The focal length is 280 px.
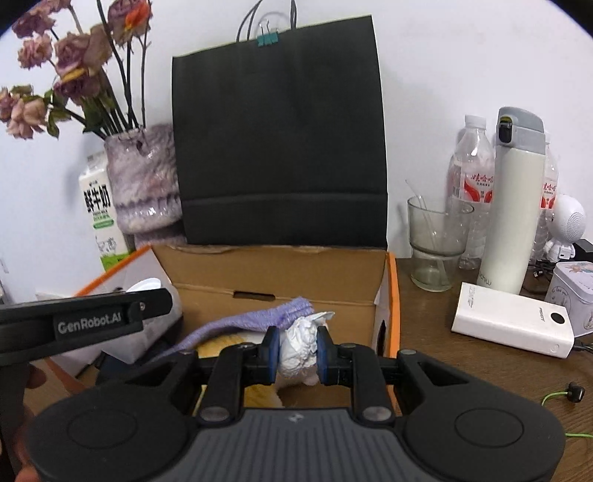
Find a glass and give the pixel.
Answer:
[436,245]

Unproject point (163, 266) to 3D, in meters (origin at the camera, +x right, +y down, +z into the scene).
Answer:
(-0.199, -0.002, 0.374)

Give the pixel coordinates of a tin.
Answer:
[575,289]

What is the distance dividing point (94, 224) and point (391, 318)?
1.583 ft

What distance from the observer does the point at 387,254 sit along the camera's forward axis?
270mm

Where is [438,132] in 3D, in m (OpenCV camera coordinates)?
(0.206, -0.197, 0.332)

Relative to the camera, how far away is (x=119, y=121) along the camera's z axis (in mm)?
277

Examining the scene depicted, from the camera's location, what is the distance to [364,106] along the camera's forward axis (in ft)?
0.772

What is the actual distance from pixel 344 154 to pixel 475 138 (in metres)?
0.208

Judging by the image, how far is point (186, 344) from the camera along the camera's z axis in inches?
6.72

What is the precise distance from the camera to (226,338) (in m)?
0.189

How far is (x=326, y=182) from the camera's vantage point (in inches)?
11.30

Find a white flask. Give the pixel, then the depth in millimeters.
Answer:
(513, 200), 219 millimeters

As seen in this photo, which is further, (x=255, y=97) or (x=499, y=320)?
(x=255, y=97)

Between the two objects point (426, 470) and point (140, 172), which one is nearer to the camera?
point (426, 470)

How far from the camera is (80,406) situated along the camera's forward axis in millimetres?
45

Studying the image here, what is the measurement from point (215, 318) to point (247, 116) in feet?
0.786

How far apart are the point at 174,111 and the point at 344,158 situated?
219 mm

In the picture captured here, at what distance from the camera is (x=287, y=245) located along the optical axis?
11.97 inches

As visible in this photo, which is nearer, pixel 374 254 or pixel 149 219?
pixel 374 254

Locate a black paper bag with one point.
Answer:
[278, 148]

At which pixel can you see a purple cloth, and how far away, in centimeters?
(252, 321), 19.8 centimeters

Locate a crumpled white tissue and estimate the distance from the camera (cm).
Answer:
(300,341), 12.7 cm
